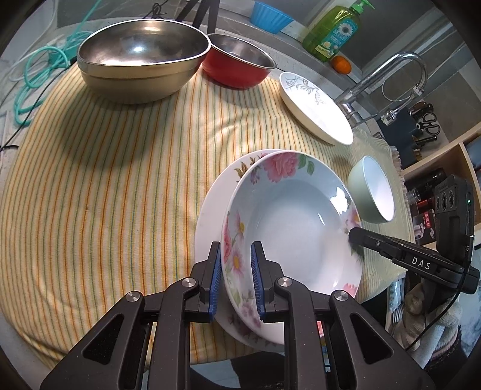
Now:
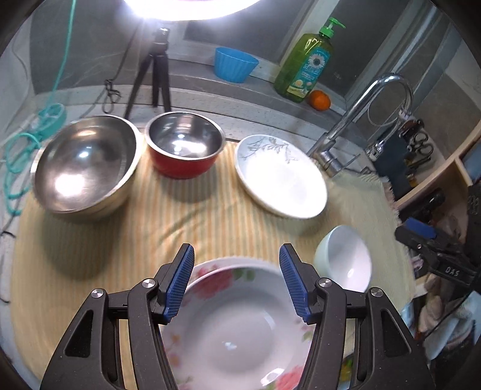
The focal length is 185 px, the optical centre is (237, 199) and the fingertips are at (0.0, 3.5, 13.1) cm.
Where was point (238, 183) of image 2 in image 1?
[280, 104]
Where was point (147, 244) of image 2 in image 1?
[200, 132]
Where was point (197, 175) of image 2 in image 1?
[245, 88]
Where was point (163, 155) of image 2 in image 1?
[226, 56]
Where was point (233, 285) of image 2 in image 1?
[296, 174]
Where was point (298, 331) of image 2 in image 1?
[346, 242]
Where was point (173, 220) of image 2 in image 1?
[226, 115]
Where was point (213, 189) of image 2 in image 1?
[260, 103]
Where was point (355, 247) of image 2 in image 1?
[382, 180]
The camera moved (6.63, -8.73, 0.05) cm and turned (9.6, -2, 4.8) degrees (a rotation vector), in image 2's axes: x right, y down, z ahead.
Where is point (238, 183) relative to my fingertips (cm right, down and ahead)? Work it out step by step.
Same point in image 1: (280, 104)
Lens distortion: too large to triangulate
Estimated depth ≈ 28.4 cm
Right of the camera = (x - centre x) · depth / focal length = (238 - 237) · 28.4 / 185 = 0.2 cm
Down from the camera = (y - centre y) · depth / focal length = (183 - 199) · 28.4 / 185 = -2.5 cm
From the fingertips = (right, down, depth) - fingertips = (0.2, -2.5, 28.4) - (0.0, 3.5, 13.1) = (0.2, -6.0, 15.3) cm
Between the fingers? no
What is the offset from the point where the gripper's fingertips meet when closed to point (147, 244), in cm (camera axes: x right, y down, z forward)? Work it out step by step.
Same point in image 1: (200, 132)
Lens distortion: too large to triangulate
Estimated depth ≈ 19.0 cm
Right of the camera ≈ -10.4 cm
Down from the camera ≈ 5.1 cm
From the fingertips = (right, down, depth) - fingertips = (-10.4, 5.1, 19.0) - (0.0, 3.5, 13.1) = (-10.4, 1.6, 5.9) cm
Between the fingers? no
